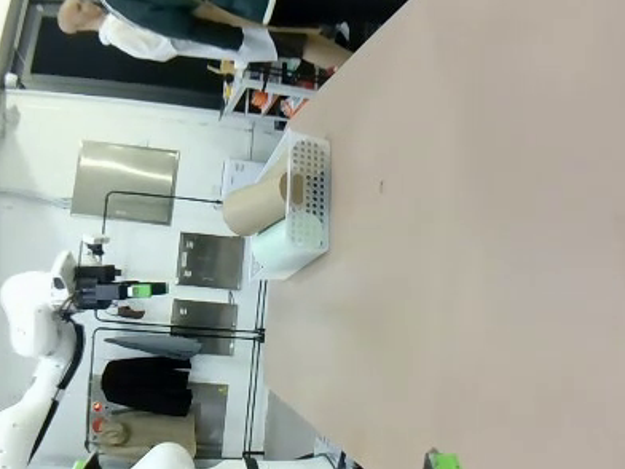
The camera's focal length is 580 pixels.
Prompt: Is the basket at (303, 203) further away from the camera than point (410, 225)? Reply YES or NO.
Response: YES

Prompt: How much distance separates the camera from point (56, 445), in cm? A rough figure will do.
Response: ~373 cm

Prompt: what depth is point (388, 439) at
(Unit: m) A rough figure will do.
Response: ~0.63 m

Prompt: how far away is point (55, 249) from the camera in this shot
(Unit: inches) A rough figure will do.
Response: ~155 in

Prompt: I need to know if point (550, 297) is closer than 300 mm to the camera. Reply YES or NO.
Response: NO

